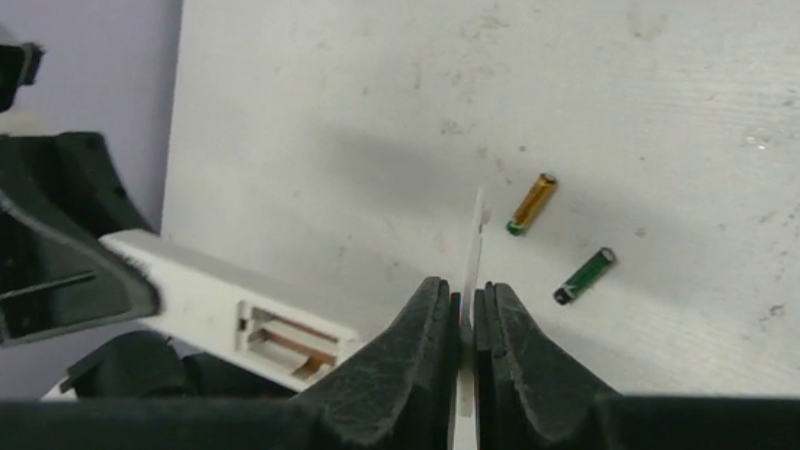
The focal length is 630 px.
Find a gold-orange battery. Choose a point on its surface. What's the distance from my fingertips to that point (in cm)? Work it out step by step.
Where the fingertips would meet: pixel (465, 290), depth ≈ 14.9 cm
Gold-orange battery: pixel (531, 204), depth ≈ 37.9 cm
Ahead = object depth - fingertip depth = 37.9 - 14.9 = 23.0 cm
Right of the fingertips ≈ 3.5 cm
Down from the fingertips ≈ -2.3 cm
Straight-line distance = √(ahead² + right² + down²) = √(23.0² + 3.5² + (-2.3)²) = 23.4 cm
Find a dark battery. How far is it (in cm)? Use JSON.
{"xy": [584, 277], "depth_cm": 35.3}
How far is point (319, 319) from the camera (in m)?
0.25
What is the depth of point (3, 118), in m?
0.32
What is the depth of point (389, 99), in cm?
47.9
